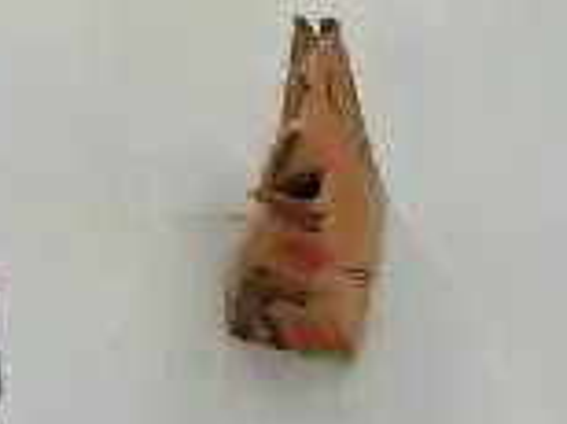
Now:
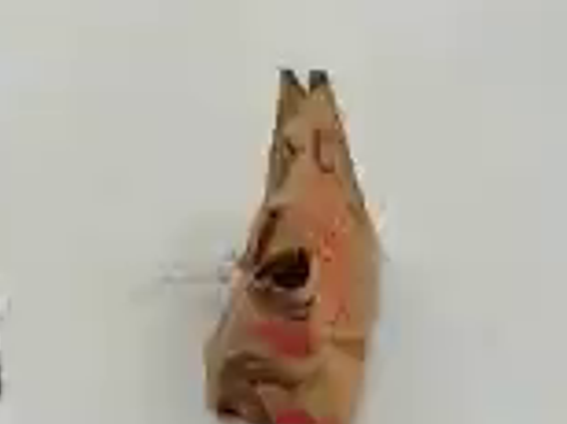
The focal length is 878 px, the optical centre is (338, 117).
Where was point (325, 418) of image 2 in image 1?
[336, 336]
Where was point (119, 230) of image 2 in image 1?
[140, 177]
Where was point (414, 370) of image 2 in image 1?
[415, 301]
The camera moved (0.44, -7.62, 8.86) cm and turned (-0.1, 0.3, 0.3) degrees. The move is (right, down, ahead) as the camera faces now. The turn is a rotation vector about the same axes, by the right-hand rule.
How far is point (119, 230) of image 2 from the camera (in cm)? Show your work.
In image 1: (140, 177)
Lens distortion: small
Corrected for the turn = (140, 177) rotated by (0.1, -0.3, -0.3) degrees = (136, 177)
Parallax in y = 177 - 230 = -53 px
Pixels from centre = 177 - 117 = 60 px
Depth = (focal length * move down - pixels from centre * move ahead) / parallax = (878 * (-7.62) - 60 * 8.86) / (-53) = (-6690.36 - 531.6) / (-53) = -7221.96 / (-53) = 136.3 cm
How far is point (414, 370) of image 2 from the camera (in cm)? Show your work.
In image 1: (415, 301)
Lens distortion: small
Corrected for the turn = (415, 301) rotated by (0.1, -0.3, -0.3) degrees = (411, 299)
Parallax in y = 299 - 370 = -71 px
Pixels from centre = 299 - 117 = 182 px
Depth = (focal length * move down - pixels from centre * move ahead) / parallax = (878 * (-7.62) - 182 * 8.86) / (-71) = (-6690.36 - 1612.52) / (-71) = -8302.88 / (-71) = 116.9 cm
